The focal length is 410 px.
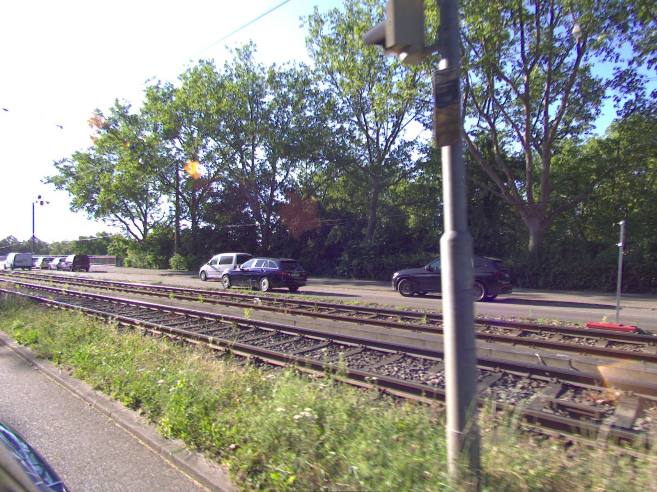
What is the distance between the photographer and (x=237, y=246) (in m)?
34.4

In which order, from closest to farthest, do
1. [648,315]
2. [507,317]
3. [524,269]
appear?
[507,317]
[648,315]
[524,269]

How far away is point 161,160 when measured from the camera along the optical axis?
114ft

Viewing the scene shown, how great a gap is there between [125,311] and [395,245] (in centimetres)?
1753

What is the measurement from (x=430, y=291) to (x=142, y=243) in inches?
1689

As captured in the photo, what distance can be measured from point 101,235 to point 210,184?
129 ft

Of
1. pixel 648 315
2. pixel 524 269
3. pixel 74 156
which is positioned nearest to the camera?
pixel 648 315

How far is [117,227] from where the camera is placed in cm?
4888

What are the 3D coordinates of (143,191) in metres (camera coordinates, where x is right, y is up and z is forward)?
(-17.04, 4.92, 38.49)

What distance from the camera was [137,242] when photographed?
50.0 m

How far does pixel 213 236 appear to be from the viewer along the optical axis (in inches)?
1536

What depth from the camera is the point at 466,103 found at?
6.57ft

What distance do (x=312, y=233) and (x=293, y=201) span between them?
7.68 m

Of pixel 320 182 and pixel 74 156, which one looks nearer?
pixel 320 182

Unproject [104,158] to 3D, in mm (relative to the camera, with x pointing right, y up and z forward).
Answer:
(-23762, 9101, 44581)

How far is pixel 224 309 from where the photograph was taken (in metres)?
11.5

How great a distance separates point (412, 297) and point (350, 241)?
39.9ft

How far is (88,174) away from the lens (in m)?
42.0

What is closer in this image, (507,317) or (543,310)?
(507,317)

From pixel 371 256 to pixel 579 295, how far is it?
38.0 feet

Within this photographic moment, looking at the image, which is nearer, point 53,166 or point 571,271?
point 571,271

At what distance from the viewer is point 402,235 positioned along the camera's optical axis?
25820 millimetres

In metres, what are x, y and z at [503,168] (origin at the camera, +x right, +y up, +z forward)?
(9.78, 4.19, 22.42)
